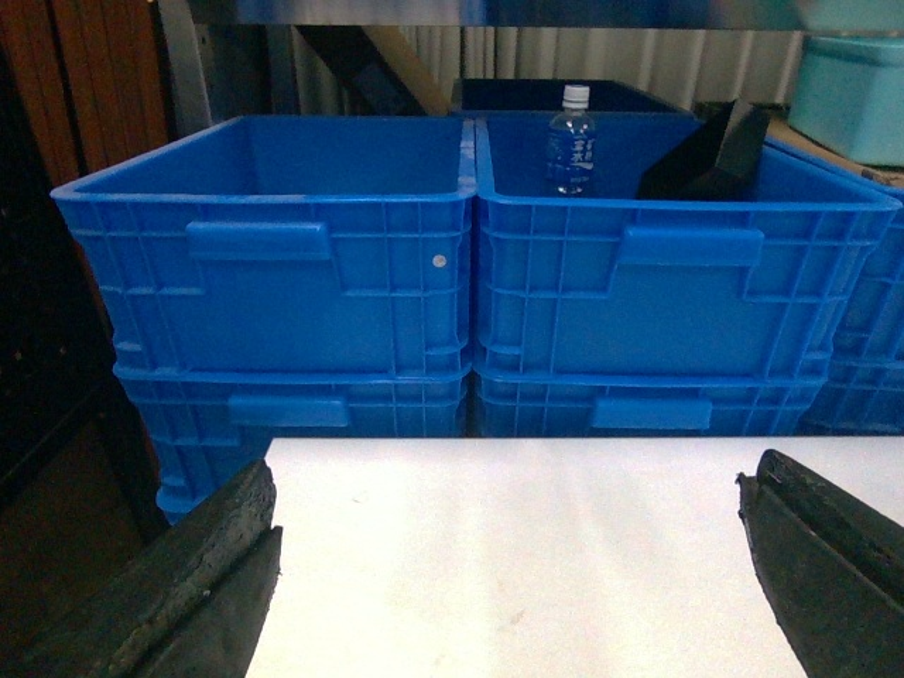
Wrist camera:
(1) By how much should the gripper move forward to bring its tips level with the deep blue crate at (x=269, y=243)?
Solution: 0.318 m.
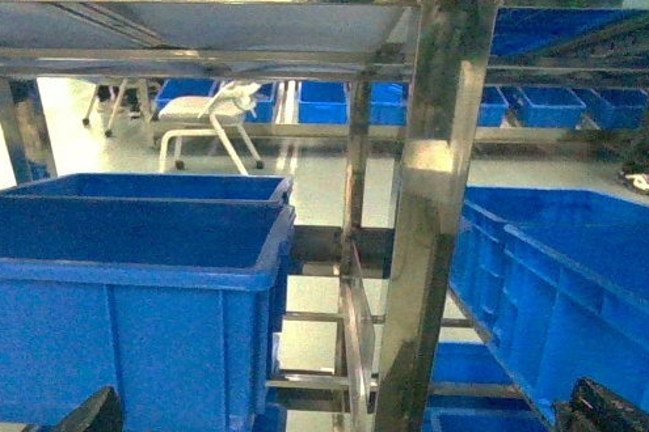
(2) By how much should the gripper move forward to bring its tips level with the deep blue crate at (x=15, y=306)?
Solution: 0.314 m.
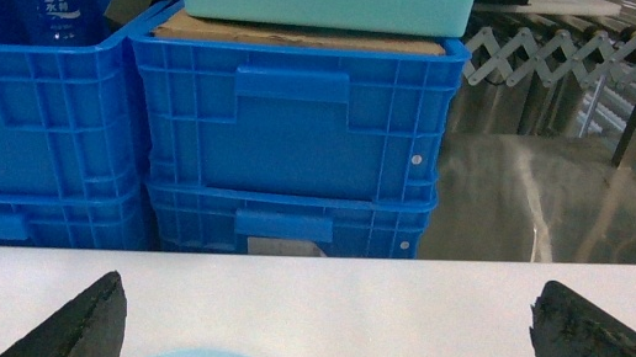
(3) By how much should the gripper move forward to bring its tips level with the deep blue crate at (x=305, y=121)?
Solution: 0.371 m.
